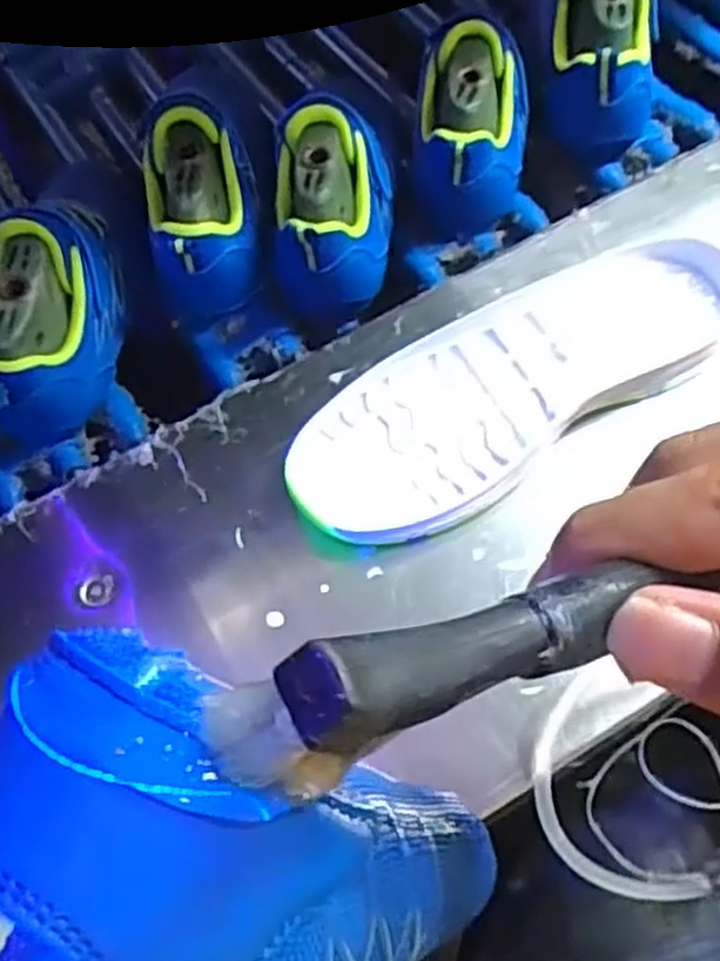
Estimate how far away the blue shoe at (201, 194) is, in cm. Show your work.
Edges: (188, 71), (220, 316)
Real span across the line of sight ≈ 13.8 cm
Span in the image = sqrt((220 - 188)^2 + (316 - 71)^2) = 247 px
Focal length ≈ 860 px
Depth = focal length * real span / span in the image = 860 * 13.8 / 247 = 48.0 cm
